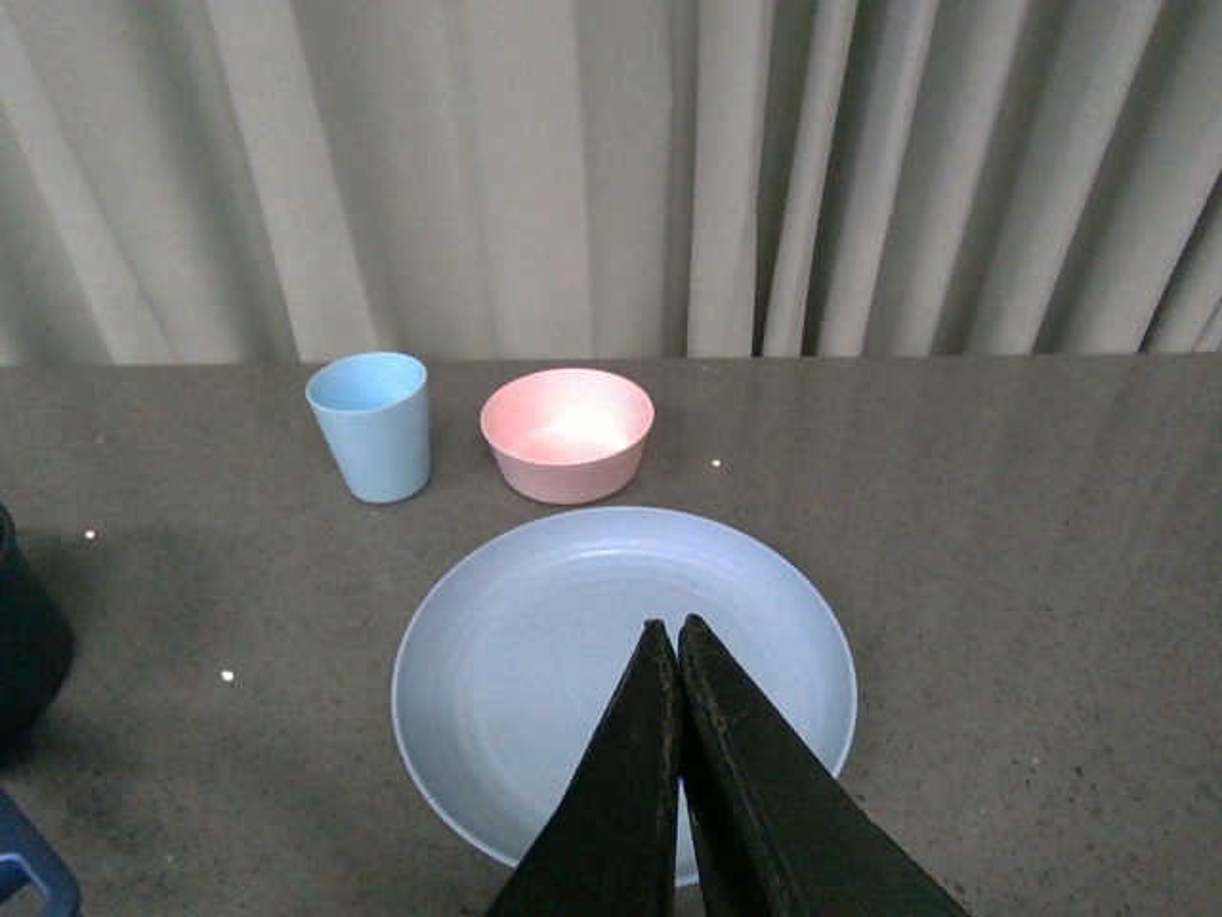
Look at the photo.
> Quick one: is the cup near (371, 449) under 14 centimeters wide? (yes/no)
yes
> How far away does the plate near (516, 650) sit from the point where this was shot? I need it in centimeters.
roughly 40.1 centimeters
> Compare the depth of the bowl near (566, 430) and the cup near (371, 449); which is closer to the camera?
the cup
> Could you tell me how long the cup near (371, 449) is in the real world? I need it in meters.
roughly 0.100 meters
